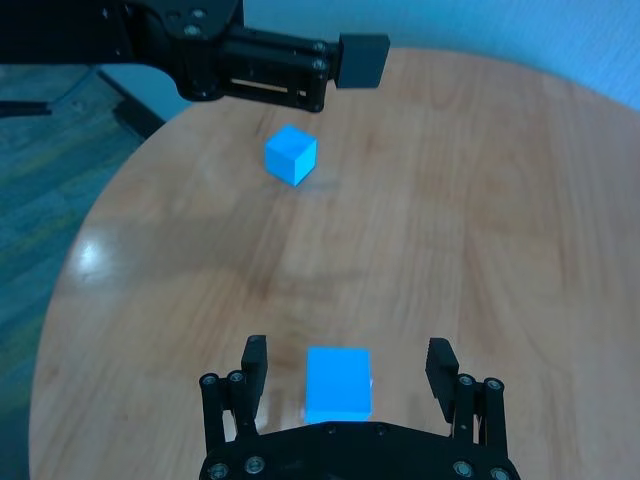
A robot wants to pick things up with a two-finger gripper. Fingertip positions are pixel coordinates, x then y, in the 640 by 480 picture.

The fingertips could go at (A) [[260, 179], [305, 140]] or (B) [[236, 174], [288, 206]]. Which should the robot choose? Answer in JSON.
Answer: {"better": "A", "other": "misses"}

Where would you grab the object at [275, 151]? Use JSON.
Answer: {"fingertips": [[248, 183], [331, 146]]}

